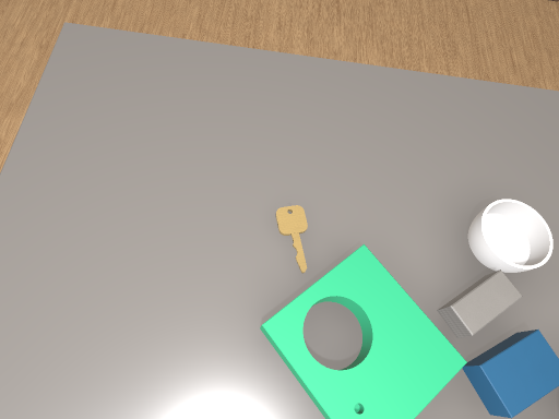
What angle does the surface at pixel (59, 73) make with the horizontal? 0°
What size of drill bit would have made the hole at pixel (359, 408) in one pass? 0.006 meters
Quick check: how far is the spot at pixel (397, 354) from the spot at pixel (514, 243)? 0.147 meters
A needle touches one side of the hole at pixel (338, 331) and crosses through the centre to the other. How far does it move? 0.048 meters
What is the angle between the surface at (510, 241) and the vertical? 90°
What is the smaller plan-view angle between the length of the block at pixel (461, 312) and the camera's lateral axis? 32°
